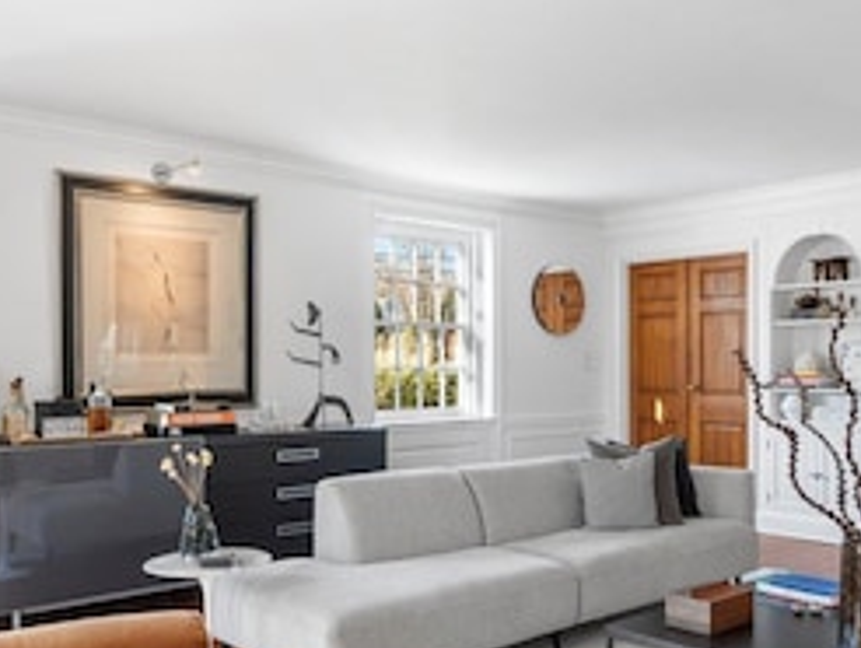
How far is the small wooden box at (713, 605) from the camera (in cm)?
305.3
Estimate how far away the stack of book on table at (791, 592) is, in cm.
339.8
